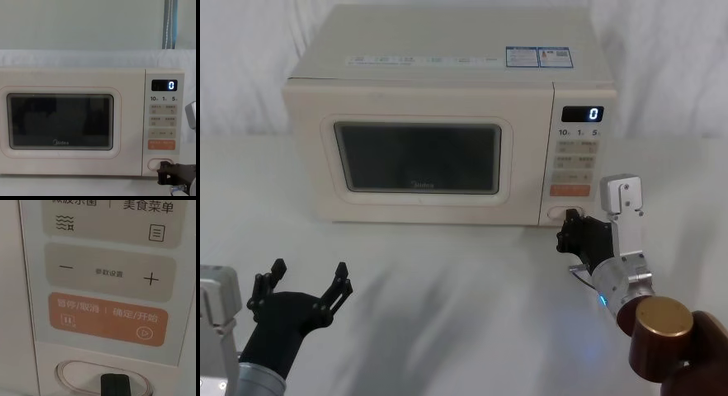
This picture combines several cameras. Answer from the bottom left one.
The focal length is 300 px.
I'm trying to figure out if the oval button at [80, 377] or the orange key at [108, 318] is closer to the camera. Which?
The orange key

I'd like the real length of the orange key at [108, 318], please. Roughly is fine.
6 centimeters

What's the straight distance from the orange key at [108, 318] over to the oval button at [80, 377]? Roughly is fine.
5 centimeters

